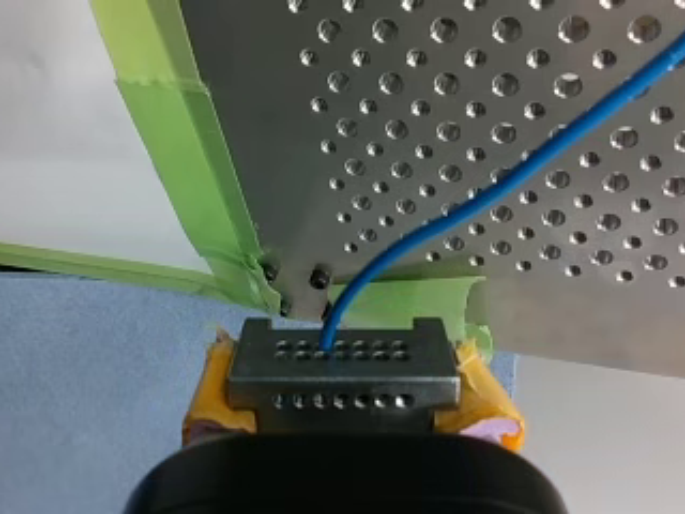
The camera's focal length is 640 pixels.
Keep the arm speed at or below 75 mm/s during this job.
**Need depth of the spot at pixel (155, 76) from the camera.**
27.1 cm

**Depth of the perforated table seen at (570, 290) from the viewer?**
29.2 cm

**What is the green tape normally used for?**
It is normally used to stick things down, mark areas or mask edges.

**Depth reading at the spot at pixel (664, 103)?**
21.5 cm

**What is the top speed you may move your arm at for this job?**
75 mm/s

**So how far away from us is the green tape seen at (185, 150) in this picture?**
29.9 cm

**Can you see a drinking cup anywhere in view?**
No, there isn't one.

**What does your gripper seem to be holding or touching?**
It seems to be holding the end of a blue cable or cord.

